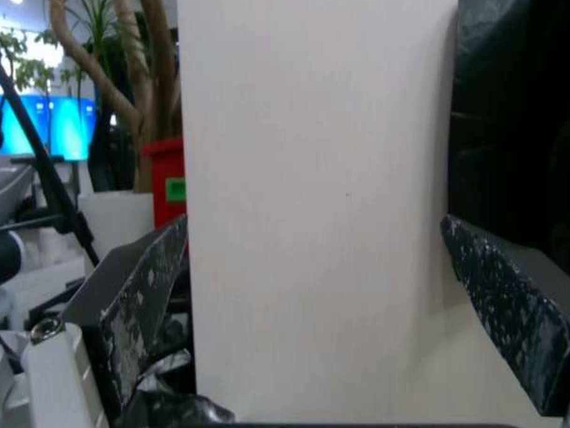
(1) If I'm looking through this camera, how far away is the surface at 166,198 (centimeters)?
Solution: 70.9
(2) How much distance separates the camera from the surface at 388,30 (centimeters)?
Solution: 44.5
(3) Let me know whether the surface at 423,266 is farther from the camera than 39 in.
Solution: no
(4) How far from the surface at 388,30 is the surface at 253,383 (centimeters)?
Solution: 47.9
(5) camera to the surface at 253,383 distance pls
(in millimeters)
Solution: 535
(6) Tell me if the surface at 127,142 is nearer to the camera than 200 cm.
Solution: yes
